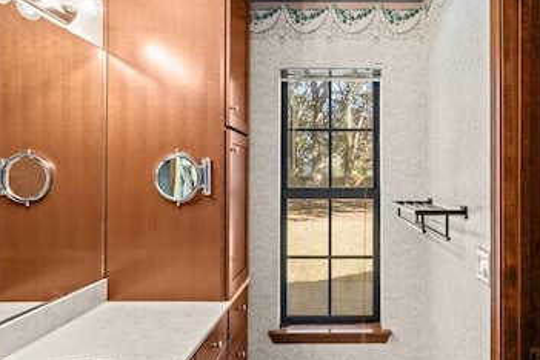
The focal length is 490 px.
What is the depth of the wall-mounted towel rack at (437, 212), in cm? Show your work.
Opposite edges: (393, 204), (467, 219)
Actual size ≈ 34.0 cm
Apparent size = √((467 - 393)² + (219 - 204)²) = 76 px
Depth = focal length · actual size / apparent size = 490 · 34.0 / 76 = 219.2 cm
